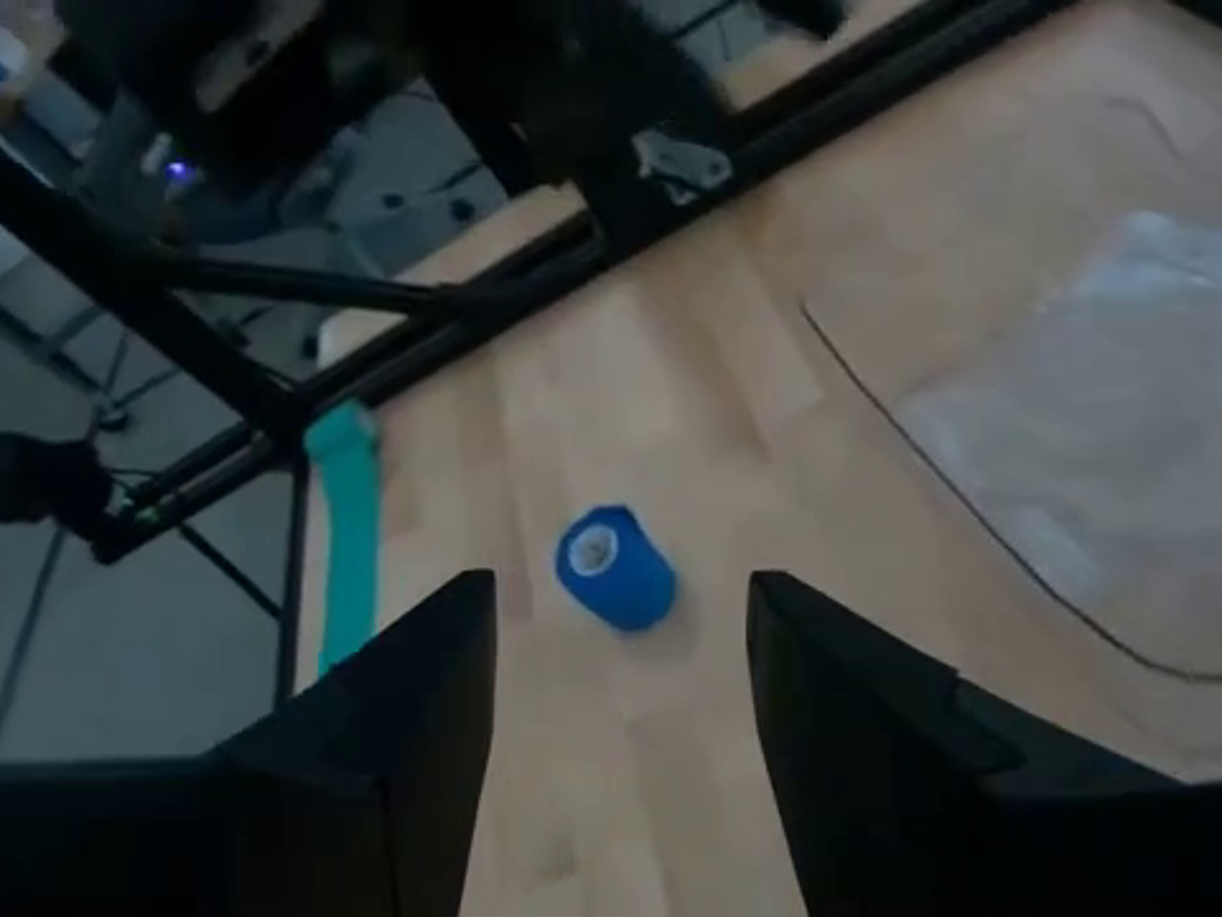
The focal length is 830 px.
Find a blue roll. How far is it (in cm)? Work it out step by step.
Location: (614, 574)
Opposite edges: (579, 523), (651, 624)
Size in the image = sqrt((651 - 579)^2 + (624 - 523)^2) = 124 px
Actual size: about 7.0 cm
Depth = focal length * actual size / size in the image = 830 * 7.0 / 124 = 46.9 cm
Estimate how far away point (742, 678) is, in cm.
42.4
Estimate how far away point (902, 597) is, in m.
0.403
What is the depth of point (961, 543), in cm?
40.3
